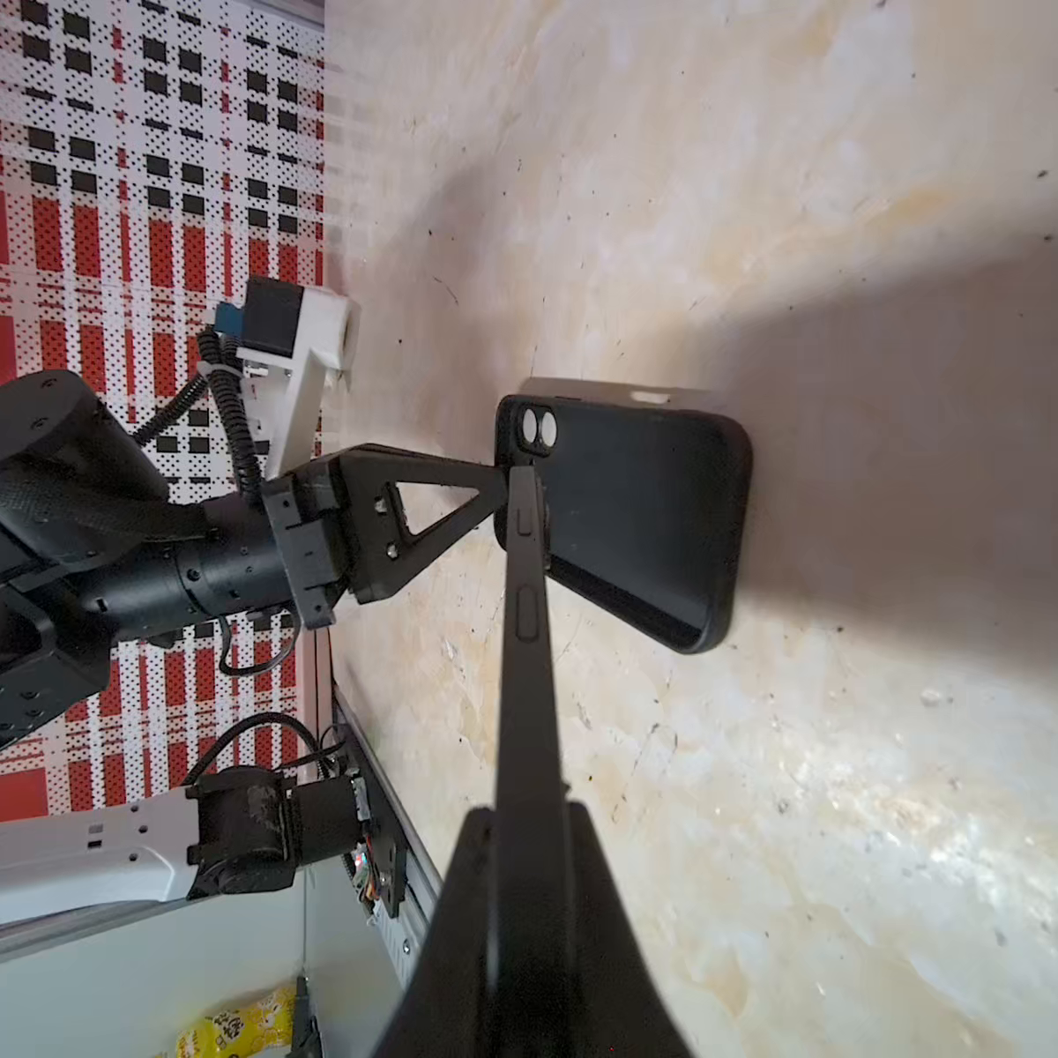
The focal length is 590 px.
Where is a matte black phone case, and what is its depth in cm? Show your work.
Location: (641, 472)
Edge pixels: (603, 608), (628, 407)
Span in the image = sqrt((628 - 603)^2 + (608 - 407)^2) = 203 px
Physical span: about 7.2 cm
Depth = focal length * physical span / span in the image = 590 * 7.2 / 203 = 20.9 cm
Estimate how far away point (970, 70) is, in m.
0.13
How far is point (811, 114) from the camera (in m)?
0.16
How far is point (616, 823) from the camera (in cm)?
24.2
